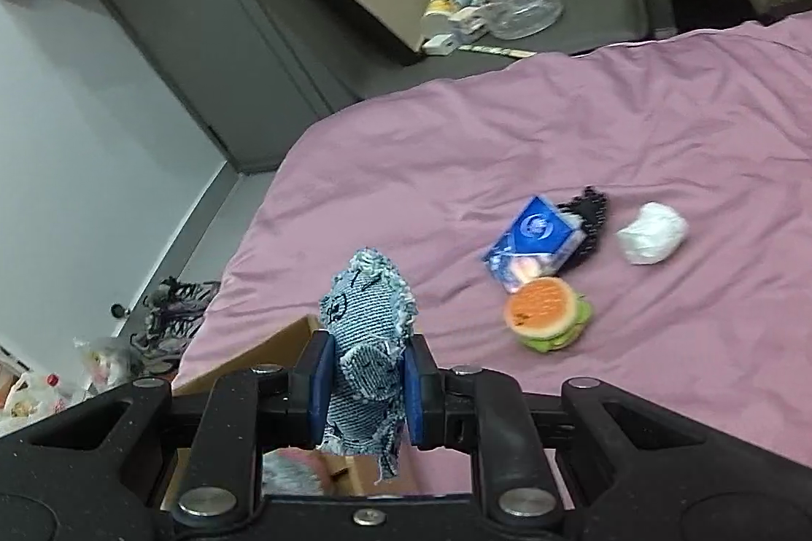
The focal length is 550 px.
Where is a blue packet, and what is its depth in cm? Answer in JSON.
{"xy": [545, 235], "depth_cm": 40.4}
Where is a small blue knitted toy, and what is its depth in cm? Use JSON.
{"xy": [367, 310], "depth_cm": 14.4}
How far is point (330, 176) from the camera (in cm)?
66.4
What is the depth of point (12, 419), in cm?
118.4
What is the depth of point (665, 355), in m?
0.309
